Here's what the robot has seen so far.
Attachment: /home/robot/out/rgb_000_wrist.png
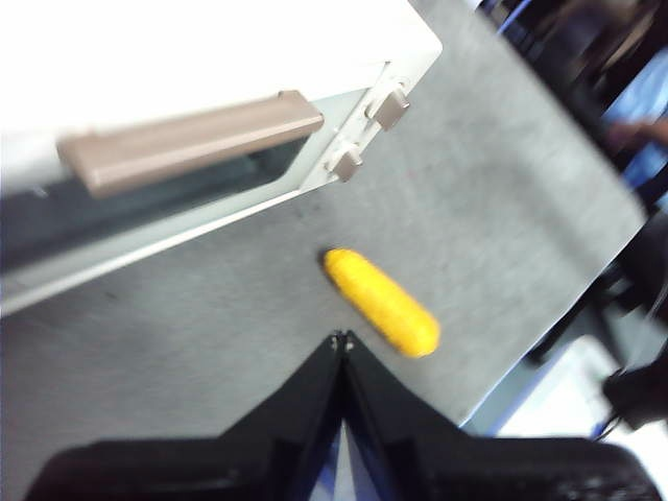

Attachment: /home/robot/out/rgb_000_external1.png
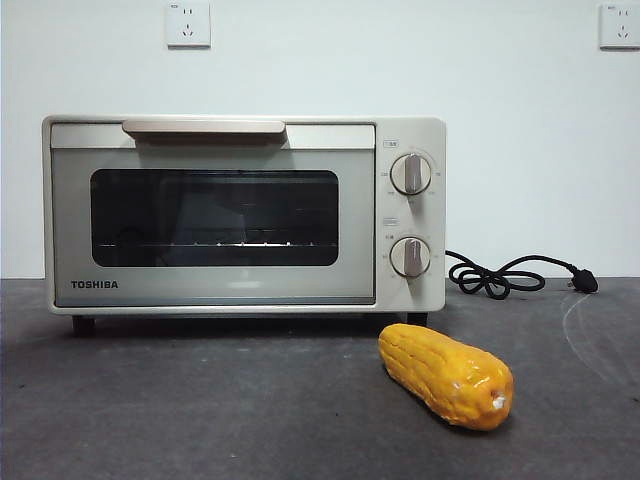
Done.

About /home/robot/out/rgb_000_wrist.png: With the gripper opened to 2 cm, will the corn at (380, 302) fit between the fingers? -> Nope
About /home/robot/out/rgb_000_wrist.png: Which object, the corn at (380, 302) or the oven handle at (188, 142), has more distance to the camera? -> It would be the corn.
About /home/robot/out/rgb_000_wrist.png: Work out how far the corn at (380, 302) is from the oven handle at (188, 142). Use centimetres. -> My estimate is 26.6 cm.
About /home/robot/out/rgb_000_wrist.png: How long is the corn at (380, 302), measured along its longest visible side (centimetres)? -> It comes to about 13.9 cm.
